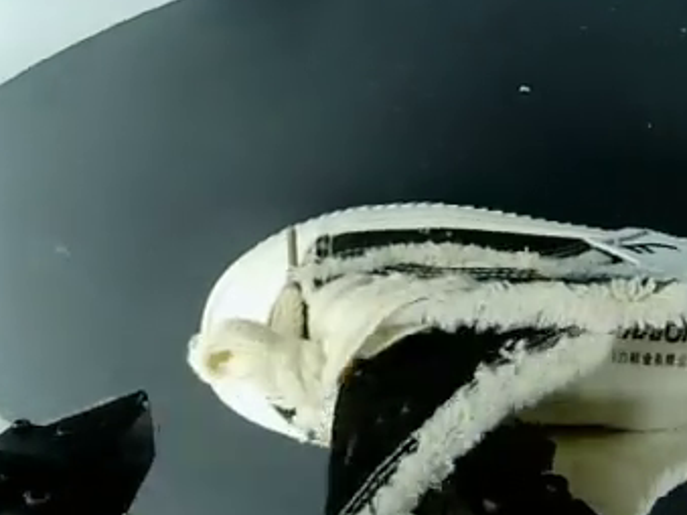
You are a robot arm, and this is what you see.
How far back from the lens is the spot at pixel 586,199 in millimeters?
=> 159
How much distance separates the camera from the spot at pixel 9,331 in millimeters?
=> 304
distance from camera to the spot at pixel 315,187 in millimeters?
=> 198
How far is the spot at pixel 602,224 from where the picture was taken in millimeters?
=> 156
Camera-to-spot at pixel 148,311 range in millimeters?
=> 237
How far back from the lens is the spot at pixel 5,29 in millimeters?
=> 214
